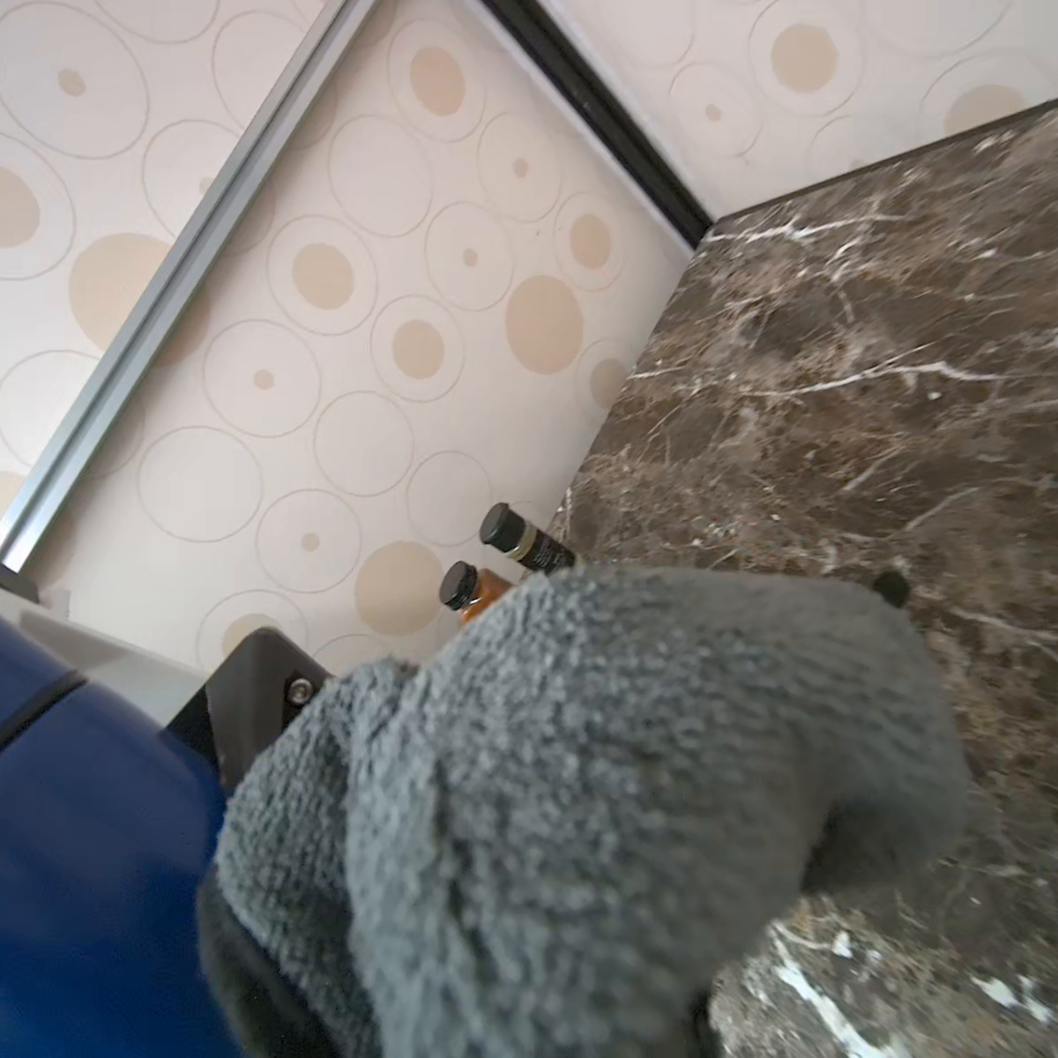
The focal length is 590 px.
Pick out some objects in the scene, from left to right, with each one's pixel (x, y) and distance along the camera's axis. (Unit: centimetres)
1. orange bottle: [467, 590], 54.2 cm
2. black capped bottle: [502, 529], 53.9 cm

